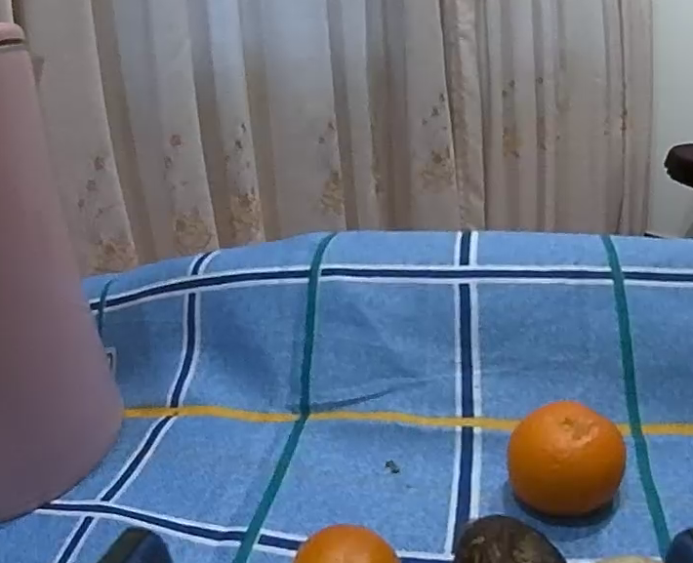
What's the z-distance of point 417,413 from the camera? It's roughly 26.8 centimetres from the lens.
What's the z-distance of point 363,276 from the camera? It's roughly 31.1 centimetres from the lens.
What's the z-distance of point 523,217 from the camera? It's roughly 167.4 centimetres from the lens.
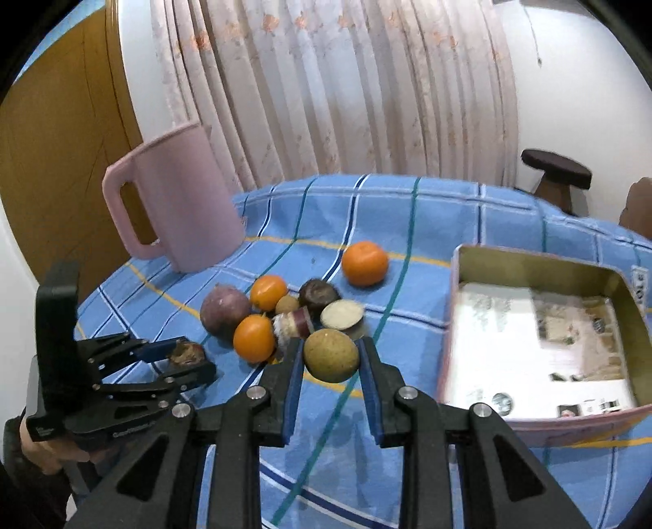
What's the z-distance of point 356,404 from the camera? It's roughly 15.5 centimetres from the lens.
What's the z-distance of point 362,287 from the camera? It's roughly 24.9 centimetres from the lens.
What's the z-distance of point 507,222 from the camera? It's roughly 21.0 centimetres from the lens.
